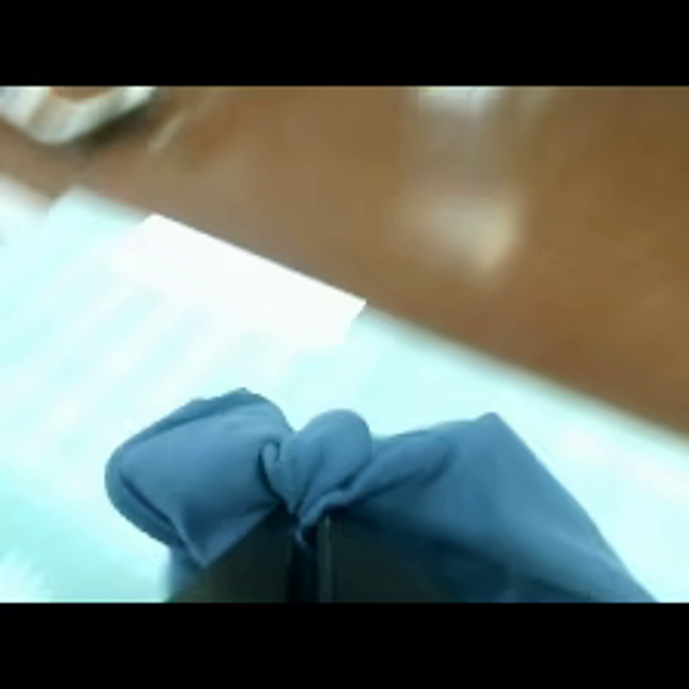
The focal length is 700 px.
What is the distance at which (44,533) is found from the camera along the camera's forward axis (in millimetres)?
689

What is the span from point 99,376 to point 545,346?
490 mm

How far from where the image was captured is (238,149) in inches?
39.59

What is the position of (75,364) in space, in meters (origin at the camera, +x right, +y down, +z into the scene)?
(-0.257, -0.021, 0.808)

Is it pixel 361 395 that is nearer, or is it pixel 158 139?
pixel 361 395

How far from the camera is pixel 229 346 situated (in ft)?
2.616

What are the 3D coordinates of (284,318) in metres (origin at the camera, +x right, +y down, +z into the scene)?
(-0.017, -0.074, 0.812)

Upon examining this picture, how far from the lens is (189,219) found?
93.1 cm

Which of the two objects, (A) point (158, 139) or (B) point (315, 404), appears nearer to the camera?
(B) point (315, 404)

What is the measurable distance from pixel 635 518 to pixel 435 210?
0.448 metres

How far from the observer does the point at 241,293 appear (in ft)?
2.765

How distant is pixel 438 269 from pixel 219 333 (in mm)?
268

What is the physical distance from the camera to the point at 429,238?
2.827 feet

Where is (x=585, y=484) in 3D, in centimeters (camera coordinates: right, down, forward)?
(26.2, 9.3, 64.4)

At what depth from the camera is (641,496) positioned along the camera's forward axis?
0.629 metres

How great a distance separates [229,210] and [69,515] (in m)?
0.449

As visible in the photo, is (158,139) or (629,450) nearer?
(629,450)

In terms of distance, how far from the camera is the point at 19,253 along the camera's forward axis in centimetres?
92.6

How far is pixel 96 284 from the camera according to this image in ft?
2.884

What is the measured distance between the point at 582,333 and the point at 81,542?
55.8cm

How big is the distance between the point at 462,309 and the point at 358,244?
0.529 ft
